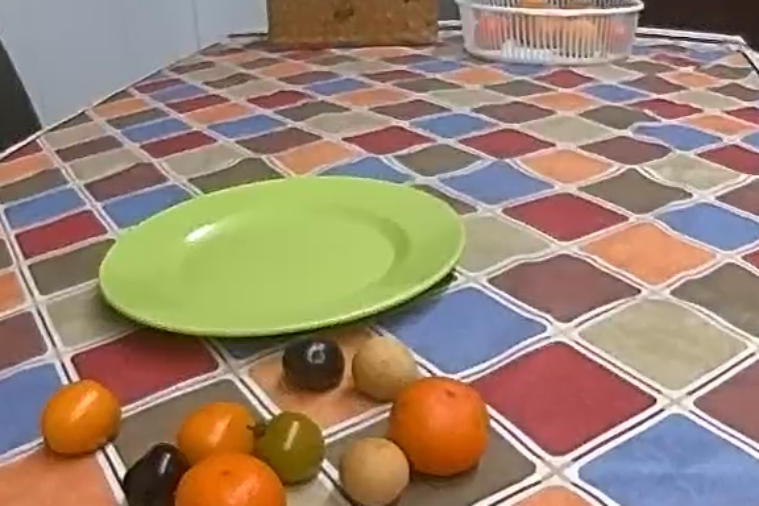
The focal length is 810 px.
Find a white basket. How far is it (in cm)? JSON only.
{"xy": [506, 24], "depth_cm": 97.6}
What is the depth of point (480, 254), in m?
0.499
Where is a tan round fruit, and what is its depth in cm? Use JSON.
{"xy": [374, 471], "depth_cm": 30.0}
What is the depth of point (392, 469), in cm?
30.1
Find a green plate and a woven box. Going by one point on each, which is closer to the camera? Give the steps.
Green plate: at (280, 256), depth ≈ 49.7 cm
Woven box: at (374, 7), depth ≈ 112.2 cm
Comparison: 49.7 < 112.2
Closer to the camera: green plate
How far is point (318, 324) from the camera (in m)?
0.394
